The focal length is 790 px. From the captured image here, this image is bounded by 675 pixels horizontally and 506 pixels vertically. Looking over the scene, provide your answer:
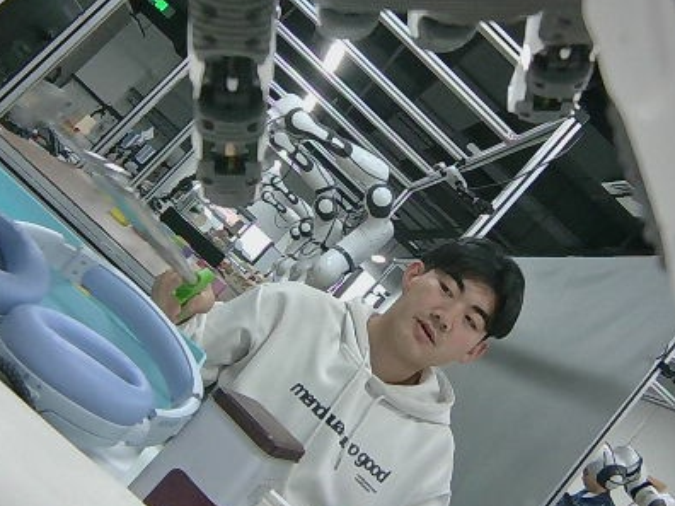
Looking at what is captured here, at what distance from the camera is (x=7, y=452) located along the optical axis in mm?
335

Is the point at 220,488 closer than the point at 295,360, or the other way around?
the point at 220,488

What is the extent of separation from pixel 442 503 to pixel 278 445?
3.091ft

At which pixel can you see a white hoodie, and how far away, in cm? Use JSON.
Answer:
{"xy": [360, 435], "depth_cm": 131.7}

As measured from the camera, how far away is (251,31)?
14.3cm

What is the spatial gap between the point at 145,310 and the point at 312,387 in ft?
2.47

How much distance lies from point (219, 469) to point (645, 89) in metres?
0.47

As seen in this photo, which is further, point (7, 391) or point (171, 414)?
point (171, 414)

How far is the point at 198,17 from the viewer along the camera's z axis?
13.2 cm

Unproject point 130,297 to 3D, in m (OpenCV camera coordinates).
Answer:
(-0.155, 0.033, 0.603)

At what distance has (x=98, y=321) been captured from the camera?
1.968 feet

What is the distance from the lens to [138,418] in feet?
1.47

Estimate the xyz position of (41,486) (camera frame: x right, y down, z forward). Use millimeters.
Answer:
(-121, 95, 334)

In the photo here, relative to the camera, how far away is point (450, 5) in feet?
0.32

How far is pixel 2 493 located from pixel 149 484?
222 mm

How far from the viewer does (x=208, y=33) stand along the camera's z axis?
0.14m

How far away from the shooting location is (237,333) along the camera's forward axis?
1364 millimetres

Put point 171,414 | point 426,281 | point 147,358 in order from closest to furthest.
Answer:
1. point 171,414
2. point 147,358
3. point 426,281
